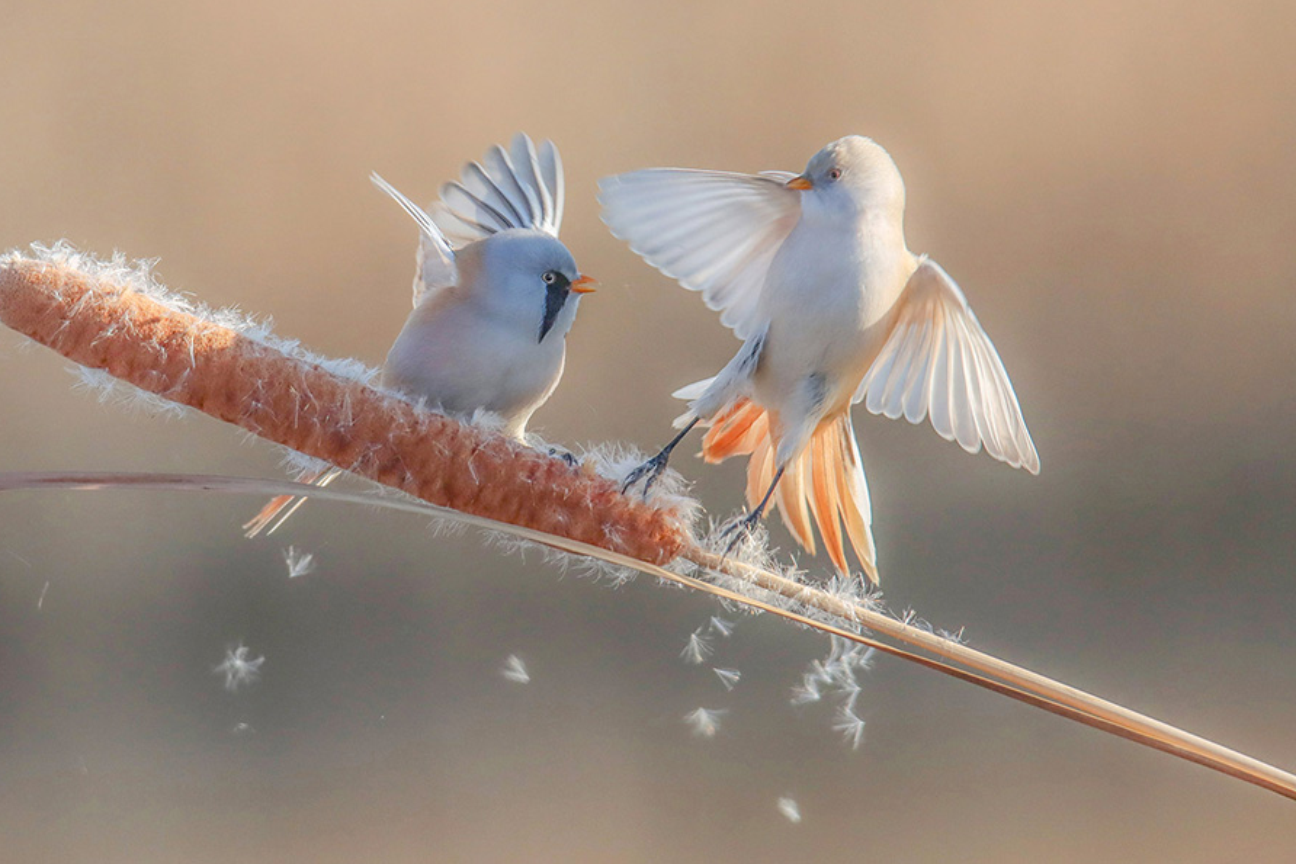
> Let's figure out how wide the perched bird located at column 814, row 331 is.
12.7cm.
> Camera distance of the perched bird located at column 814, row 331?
37.9cm.
